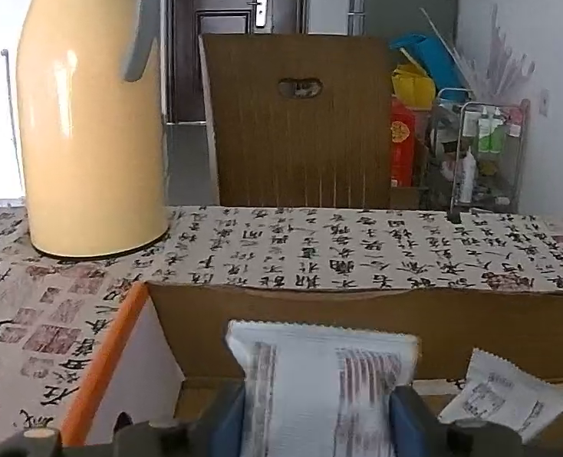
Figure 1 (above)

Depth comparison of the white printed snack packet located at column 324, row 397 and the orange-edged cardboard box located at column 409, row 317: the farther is the orange-edged cardboard box.
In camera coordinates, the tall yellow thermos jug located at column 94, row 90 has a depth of 46 centimetres.
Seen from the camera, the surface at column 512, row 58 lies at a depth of 206 centimetres.
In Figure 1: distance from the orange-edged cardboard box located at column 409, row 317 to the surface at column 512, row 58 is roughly 207 centimetres
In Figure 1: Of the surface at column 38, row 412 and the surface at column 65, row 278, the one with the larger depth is the surface at column 65, row 278.
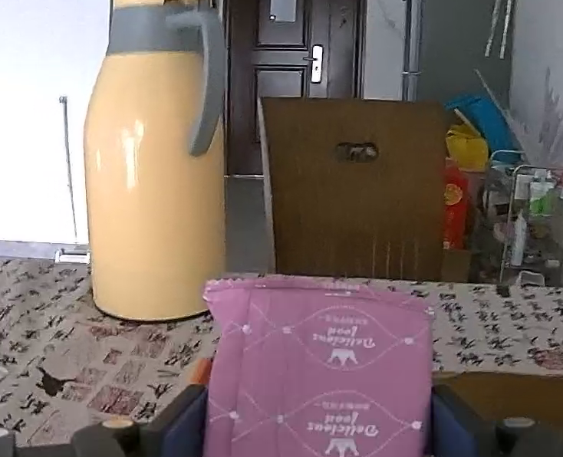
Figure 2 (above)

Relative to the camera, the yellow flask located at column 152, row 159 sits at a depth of 50 centimetres.
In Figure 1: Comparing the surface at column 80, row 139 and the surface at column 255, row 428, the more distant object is the surface at column 80, row 139.
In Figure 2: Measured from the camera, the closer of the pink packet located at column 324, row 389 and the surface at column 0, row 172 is the pink packet located at column 324, row 389.
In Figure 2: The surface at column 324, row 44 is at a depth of 468 centimetres.
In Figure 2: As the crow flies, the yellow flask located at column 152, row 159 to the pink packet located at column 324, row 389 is 39 centimetres.
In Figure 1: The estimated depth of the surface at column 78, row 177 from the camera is 48 centimetres.
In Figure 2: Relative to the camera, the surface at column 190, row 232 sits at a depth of 53 centimetres.
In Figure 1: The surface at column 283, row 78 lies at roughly 112 centimetres from the camera.
